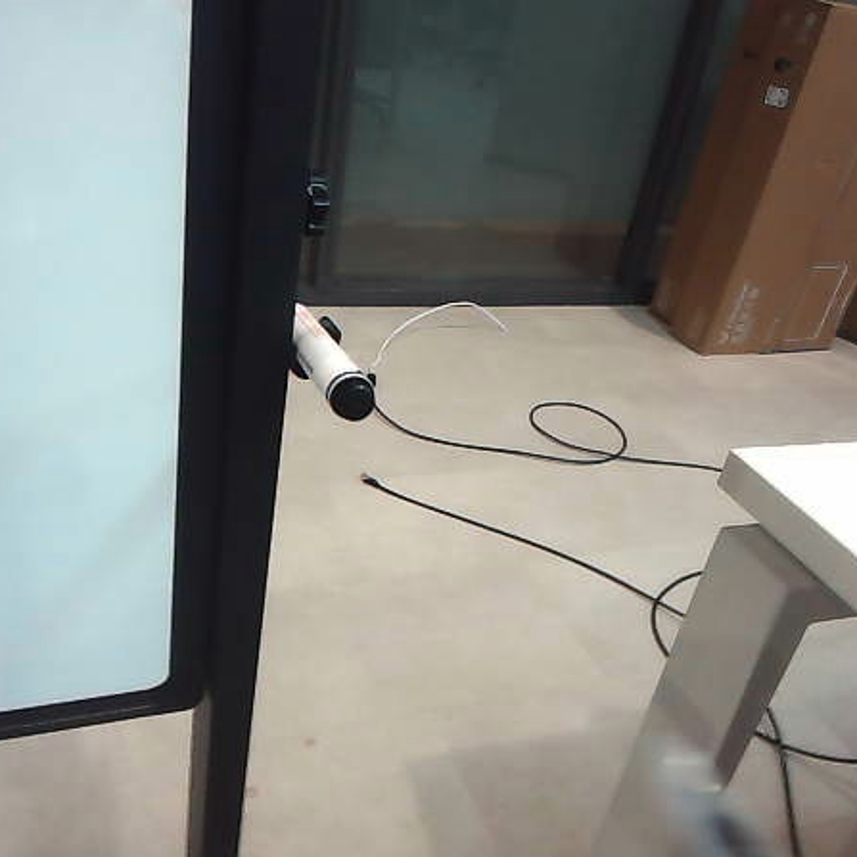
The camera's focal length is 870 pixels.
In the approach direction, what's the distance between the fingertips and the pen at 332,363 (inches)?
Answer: Around 8.0 inches forward.
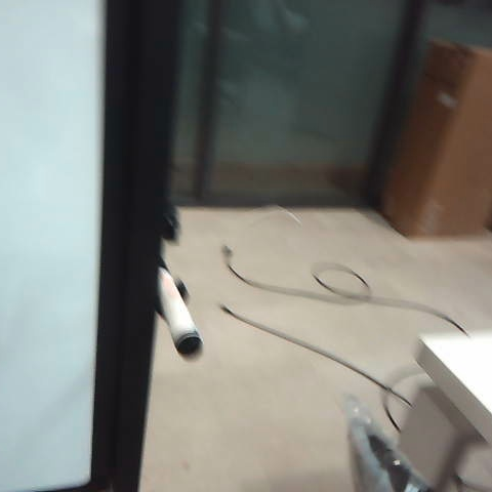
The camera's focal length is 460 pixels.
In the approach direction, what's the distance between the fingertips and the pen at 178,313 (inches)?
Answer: Around 6.1 inches forward.
